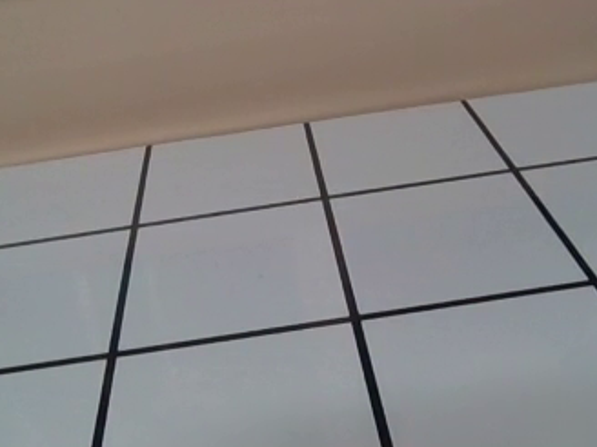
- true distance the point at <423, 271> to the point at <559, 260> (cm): 6
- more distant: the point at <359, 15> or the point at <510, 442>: point at <359, 15>
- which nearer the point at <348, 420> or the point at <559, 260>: point at <348, 420>
